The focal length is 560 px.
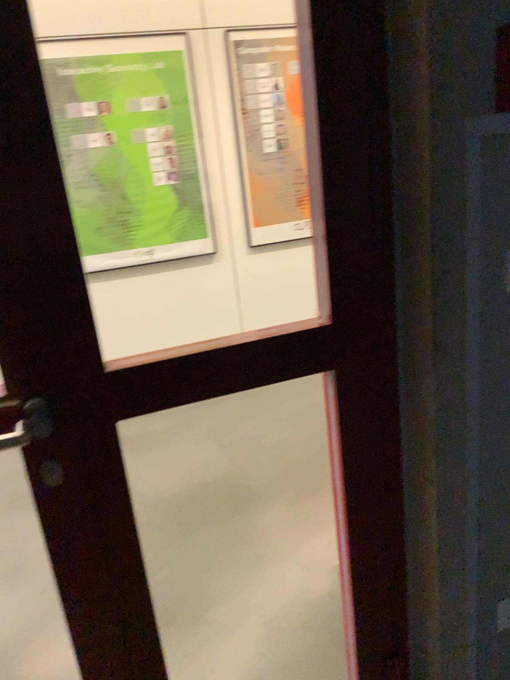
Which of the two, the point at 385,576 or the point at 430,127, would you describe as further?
the point at 385,576

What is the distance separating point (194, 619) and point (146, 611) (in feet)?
2.83

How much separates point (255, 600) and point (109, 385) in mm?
1281

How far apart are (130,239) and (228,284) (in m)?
0.71

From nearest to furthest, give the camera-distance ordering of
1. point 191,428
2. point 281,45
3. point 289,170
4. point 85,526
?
1. point 85,526
2. point 191,428
3. point 281,45
4. point 289,170

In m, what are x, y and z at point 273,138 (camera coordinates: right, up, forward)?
(0.13, 1.25, 3.63)

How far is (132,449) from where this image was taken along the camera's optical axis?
3004 mm

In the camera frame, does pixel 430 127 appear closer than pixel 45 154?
No

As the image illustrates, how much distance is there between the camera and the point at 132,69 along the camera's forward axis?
10.7 feet

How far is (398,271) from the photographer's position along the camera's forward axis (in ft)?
3.35

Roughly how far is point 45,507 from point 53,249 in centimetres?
43

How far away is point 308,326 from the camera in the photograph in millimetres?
1027

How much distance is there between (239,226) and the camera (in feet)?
12.2

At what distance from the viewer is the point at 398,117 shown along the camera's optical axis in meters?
0.94

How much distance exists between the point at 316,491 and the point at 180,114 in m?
2.33

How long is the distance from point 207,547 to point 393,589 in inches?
43.7

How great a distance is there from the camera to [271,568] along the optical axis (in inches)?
80.3

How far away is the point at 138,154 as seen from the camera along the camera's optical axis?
3371mm

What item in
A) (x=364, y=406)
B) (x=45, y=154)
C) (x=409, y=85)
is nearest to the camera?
(x=45, y=154)

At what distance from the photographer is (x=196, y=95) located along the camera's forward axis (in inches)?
135

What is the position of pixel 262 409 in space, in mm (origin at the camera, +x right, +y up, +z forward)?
(54, -455, 3352)

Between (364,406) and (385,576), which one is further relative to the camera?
(385,576)

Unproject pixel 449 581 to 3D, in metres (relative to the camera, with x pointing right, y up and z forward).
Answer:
(0.42, -0.53, 1.20)
